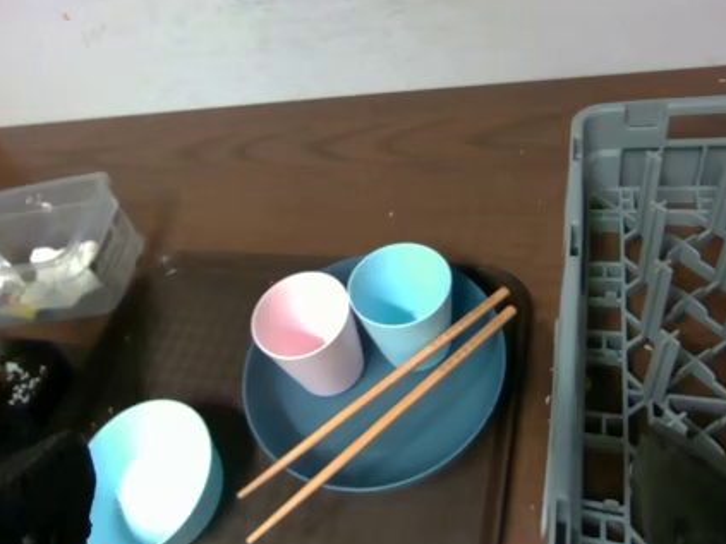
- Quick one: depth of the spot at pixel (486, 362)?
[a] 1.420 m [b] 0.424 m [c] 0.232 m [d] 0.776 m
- b
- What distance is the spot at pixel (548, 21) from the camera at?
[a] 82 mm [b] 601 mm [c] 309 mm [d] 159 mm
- b
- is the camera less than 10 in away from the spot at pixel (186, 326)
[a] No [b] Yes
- a
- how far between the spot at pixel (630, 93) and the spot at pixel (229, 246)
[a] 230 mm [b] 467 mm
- b
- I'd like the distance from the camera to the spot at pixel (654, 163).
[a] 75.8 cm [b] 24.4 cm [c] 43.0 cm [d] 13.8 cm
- c
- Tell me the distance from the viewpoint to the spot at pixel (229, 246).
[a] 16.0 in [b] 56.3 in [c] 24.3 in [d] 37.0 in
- c
